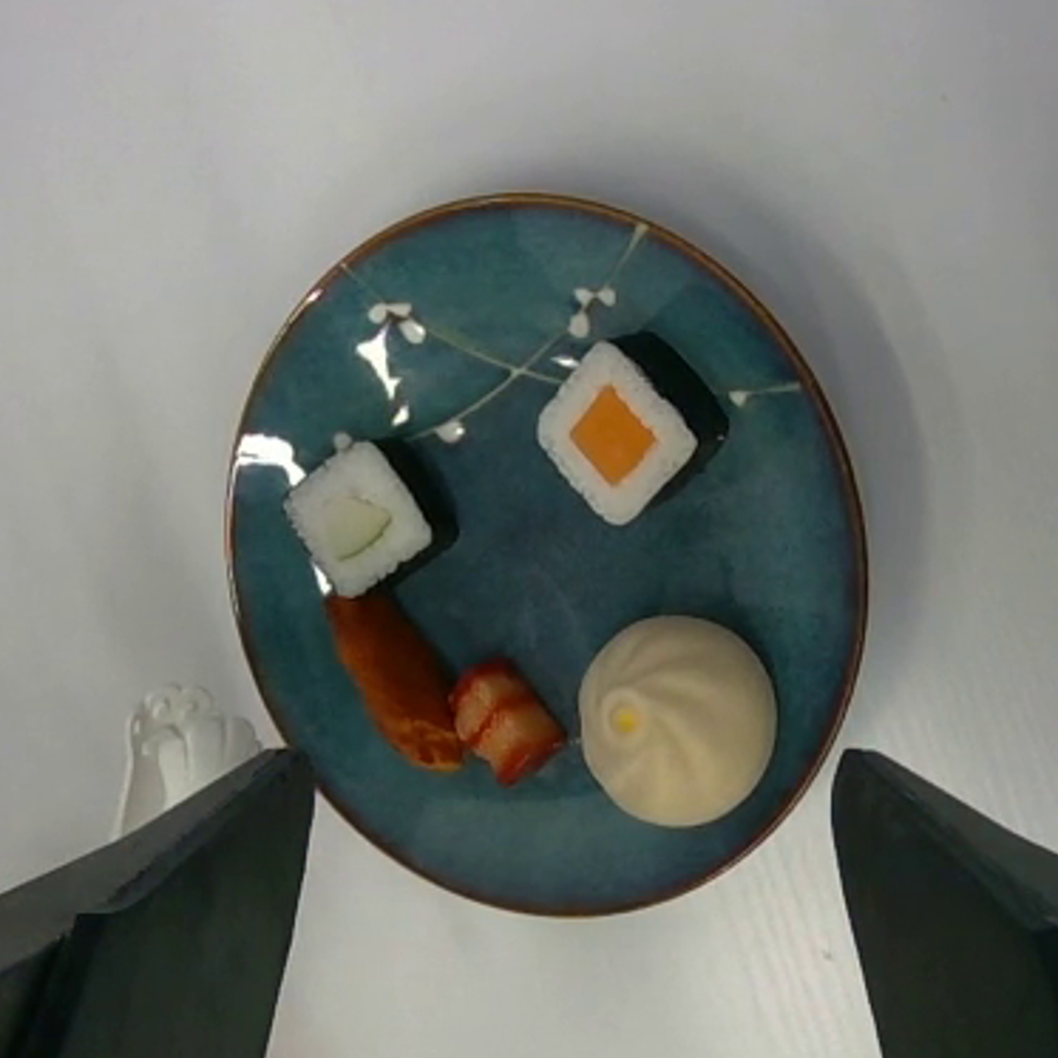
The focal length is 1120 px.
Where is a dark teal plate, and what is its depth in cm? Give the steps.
Position in the image: (435, 341)
Edges: (548, 197), (548, 911)
Apparent size = 911 - 197 = 714 px
Actual size ~ 21.1 cm
Distance = focal length * actual size / apparent size = 1120 * 21.1 / 714 = 33.1 cm
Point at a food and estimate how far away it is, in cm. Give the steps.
Position in the image: (673, 704)
Edges: (677, 616), (677, 826)
Apparent size = 826 - 616 = 210 px
Actual size ~ 5.7 cm
Distance = focal length * actual size / apparent size = 1120 * 5.7 / 210 = 30.4 cm
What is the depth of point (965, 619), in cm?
30.3
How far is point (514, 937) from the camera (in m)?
0.390
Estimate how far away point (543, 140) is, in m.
0.330
